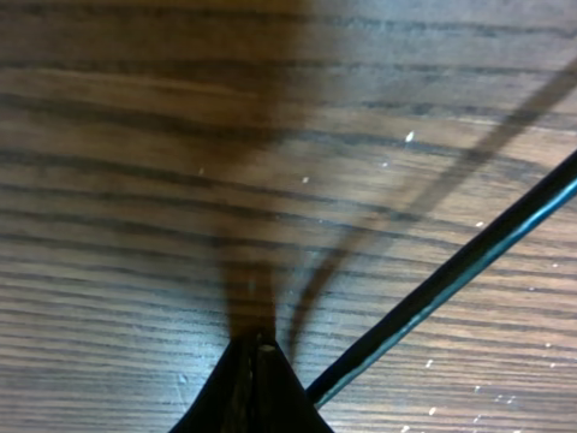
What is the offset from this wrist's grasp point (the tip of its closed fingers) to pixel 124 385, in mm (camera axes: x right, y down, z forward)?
(-35, 11, 5)

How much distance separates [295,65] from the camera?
2.44 inches

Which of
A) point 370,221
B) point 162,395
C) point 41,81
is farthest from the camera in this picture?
point 162,395

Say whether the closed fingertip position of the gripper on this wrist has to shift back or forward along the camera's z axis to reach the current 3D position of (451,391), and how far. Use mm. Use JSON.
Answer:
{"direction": "forward", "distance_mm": 18}

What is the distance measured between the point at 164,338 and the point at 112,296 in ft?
0.06

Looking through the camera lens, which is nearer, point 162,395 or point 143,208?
point 143,208

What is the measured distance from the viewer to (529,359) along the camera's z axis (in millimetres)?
108

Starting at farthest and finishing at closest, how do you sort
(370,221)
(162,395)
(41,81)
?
(162,395), (370,221), (41,81)

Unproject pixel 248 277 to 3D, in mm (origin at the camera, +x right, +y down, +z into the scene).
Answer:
(-9, 13, 84)

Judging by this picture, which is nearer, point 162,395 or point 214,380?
point 214,380

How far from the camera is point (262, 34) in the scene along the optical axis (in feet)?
0.19

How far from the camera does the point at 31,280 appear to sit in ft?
0.26

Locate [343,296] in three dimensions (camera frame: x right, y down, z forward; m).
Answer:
(0.012, 0.018, 0.090)

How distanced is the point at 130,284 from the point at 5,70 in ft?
0.15

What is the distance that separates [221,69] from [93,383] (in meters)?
0.09

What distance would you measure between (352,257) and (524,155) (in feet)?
0.12

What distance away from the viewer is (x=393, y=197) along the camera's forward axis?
0.08 metres

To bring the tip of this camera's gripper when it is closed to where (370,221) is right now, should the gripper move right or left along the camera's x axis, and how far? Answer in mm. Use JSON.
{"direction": "right", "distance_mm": 25}

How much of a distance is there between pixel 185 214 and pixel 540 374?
106mm

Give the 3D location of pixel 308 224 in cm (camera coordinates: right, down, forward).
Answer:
(0.4, 0.2, 7.8)

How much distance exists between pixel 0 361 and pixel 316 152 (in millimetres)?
92

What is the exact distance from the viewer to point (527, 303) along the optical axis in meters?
0.10

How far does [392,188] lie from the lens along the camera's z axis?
0.249 feet

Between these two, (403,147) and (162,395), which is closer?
(403,147)

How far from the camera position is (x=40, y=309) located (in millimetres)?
83

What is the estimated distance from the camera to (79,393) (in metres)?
0.10

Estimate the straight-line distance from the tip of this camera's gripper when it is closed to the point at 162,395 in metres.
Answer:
0.03
